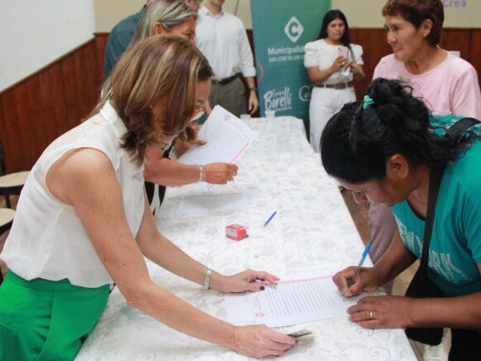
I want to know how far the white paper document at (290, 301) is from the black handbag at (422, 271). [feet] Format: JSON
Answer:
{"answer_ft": 1.1}
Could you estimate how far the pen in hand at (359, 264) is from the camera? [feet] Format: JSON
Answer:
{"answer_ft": 5.6}
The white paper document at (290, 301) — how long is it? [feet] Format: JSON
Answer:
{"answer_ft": 1.1}
